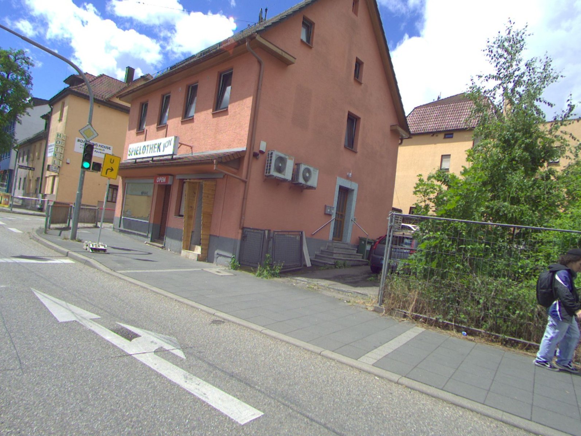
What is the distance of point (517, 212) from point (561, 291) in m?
3.38

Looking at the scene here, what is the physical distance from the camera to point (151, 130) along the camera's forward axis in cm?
1572

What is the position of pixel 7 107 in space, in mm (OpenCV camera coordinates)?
(-23096, -8655, 30063)

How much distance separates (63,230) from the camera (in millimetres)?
14836

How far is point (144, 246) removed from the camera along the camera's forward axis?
45.1 ft

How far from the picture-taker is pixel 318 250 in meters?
13.2

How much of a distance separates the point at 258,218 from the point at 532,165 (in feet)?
23.7

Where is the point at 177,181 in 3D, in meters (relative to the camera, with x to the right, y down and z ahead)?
(-4.24, -1.33, 13.56)

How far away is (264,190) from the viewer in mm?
11279

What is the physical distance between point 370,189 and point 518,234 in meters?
7.77

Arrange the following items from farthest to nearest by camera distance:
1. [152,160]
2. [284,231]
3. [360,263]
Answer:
1. [152,160]
2. [360,263]
3. [284,231]

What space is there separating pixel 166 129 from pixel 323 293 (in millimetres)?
9949

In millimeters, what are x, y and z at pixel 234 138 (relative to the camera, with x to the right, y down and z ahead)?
(-1728, -2372, 11216)

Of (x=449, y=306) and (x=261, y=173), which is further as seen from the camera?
(x=261, y=173)

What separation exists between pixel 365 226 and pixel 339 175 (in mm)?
2743

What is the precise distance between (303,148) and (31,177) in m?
31.0

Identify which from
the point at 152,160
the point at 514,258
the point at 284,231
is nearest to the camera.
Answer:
the point at 514,258

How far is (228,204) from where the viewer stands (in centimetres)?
1100

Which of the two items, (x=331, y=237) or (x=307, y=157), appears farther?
(x=331, y=237)

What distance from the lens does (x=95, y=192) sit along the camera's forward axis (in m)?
27.4

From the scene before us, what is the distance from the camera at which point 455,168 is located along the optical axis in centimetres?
3121

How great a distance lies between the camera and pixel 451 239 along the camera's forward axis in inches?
276

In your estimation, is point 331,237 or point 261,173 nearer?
point 261,173
